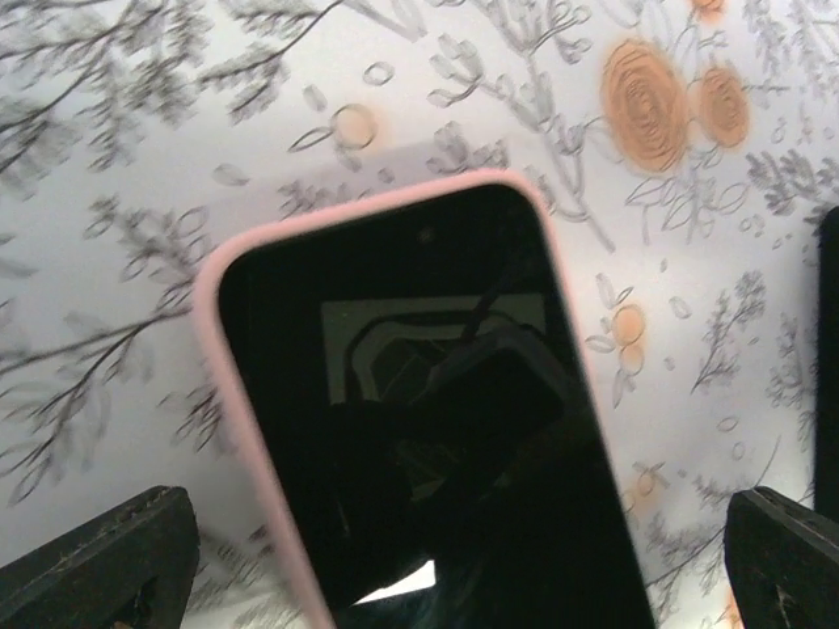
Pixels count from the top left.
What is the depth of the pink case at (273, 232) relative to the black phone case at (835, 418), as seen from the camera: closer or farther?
closer
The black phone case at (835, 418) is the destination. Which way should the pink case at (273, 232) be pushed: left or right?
right
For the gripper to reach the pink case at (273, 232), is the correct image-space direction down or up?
up
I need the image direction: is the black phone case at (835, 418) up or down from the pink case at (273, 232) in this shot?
down
